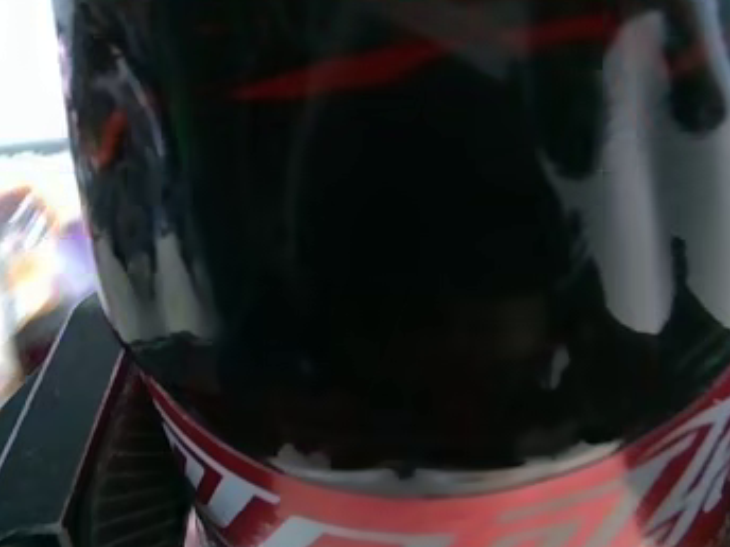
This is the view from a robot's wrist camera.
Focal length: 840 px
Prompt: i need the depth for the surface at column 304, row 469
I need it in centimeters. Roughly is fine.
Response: The camera is 6 centimeters from the surface at column 304, row 469.

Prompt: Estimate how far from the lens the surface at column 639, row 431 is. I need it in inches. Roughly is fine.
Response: Approximately 2 inches.

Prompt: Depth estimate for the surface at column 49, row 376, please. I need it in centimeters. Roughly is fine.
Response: Approximately 7 centimeters.

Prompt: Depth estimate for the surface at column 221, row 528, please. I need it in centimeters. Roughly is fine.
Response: I'd say 7 centimeters.

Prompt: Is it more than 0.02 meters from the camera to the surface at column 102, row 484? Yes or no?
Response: yes

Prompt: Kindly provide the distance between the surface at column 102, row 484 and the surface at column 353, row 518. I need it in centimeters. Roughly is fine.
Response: Roughly 2 centimeters.

